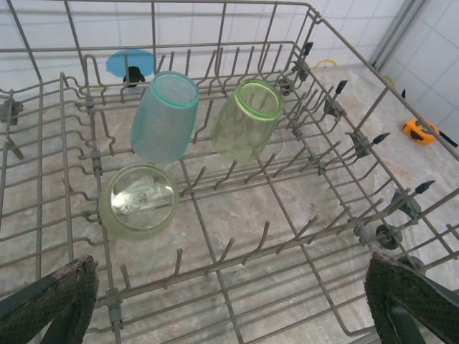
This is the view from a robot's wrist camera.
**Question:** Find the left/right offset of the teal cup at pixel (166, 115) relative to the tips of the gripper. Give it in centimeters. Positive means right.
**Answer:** -7.0

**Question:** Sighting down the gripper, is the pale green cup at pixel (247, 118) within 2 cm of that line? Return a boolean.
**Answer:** false

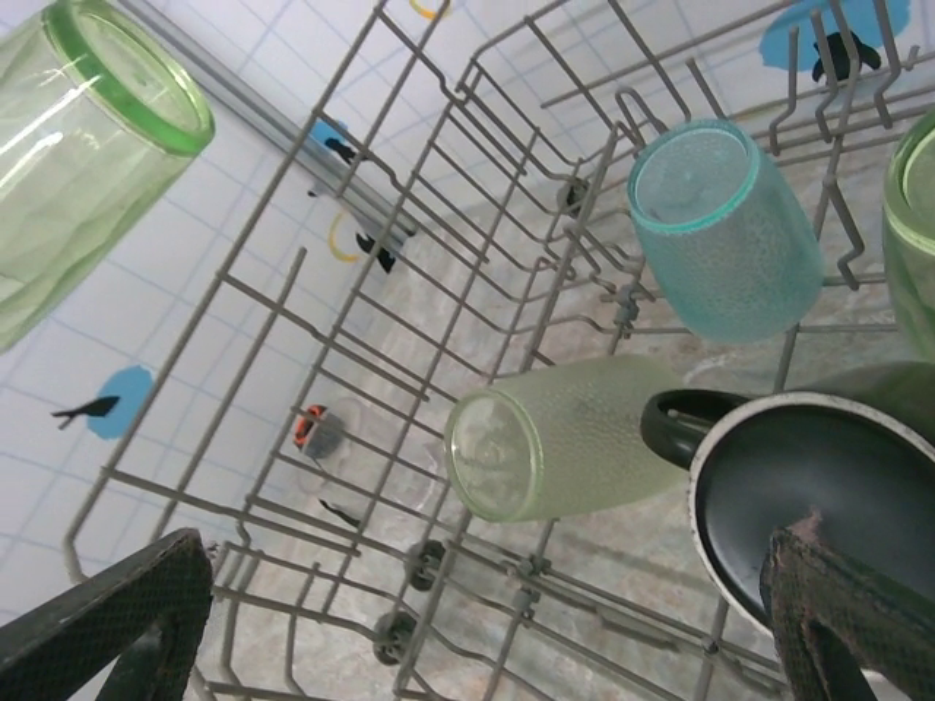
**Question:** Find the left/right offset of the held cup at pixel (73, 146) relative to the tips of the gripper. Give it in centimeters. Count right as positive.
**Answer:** -13.7

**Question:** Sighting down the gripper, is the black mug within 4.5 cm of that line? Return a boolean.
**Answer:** false

